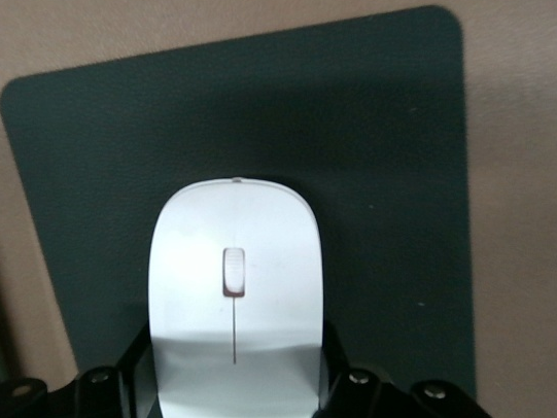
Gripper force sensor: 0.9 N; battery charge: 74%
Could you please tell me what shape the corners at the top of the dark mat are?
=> Rounded
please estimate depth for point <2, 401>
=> 3.9 inches
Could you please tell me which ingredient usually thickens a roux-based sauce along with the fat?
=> Flour
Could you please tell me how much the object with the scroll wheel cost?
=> I'm sorry, but I can't tell its price from a photo.
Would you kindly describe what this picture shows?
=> A white computer mouse rests on a dark, textured mat on a tan surface, with black gripper parts at the bottom edge.
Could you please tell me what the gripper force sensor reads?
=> The gripper force sensor reads 0.9 N.
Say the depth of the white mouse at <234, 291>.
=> 5.2 inches
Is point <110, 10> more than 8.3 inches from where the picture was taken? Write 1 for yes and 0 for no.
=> 0
